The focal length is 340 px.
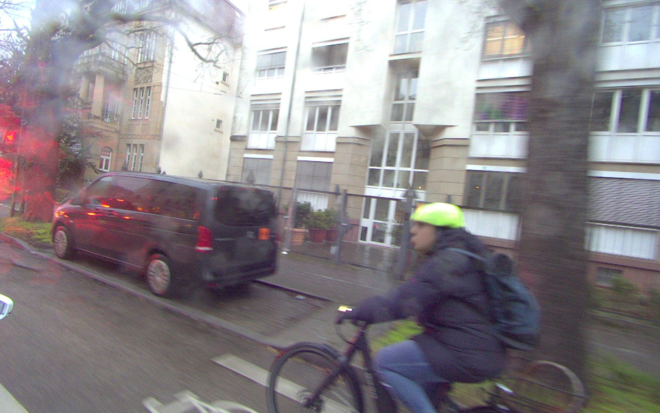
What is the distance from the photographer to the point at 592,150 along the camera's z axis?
10.4 feet

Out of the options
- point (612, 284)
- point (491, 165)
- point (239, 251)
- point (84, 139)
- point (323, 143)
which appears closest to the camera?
point (239, 251)

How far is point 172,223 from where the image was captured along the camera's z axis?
5.11 metres

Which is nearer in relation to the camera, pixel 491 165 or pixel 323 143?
pixel 491 165

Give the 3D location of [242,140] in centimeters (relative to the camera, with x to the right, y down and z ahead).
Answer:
(-514, -412, 1947)

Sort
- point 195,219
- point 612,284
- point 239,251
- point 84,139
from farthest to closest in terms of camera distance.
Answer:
point 84,139 > point 612,284 > point 239,251 > point 195,219

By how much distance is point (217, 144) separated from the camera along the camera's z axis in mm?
28217

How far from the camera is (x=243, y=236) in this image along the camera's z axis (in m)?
5.50

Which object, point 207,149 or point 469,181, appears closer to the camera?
point 469,181

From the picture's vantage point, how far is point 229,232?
520 centimetres

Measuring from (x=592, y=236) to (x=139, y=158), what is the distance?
2716 centimetres

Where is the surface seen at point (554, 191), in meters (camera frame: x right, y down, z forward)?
(2.13, -0.22, 3.23)

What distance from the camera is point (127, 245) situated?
18.5 feet

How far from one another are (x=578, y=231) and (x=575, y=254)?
212mm

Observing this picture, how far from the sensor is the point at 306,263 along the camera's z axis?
30.5ft

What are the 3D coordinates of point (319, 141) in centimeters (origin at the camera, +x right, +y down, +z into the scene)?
(-61, -359, 1713)

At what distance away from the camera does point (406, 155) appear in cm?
1680

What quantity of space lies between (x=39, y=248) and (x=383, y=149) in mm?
13886

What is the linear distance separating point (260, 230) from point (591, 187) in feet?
14.7

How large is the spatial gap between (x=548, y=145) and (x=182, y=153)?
2612cm

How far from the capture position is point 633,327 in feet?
20.4

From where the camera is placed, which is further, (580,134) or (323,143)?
(323,143)

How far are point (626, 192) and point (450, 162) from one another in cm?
567
